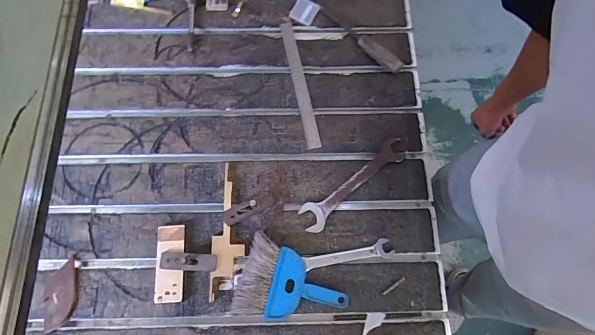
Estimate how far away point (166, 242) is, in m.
0.60
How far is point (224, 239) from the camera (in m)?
0.63
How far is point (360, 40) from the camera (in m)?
0.73
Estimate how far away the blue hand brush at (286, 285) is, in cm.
59.4
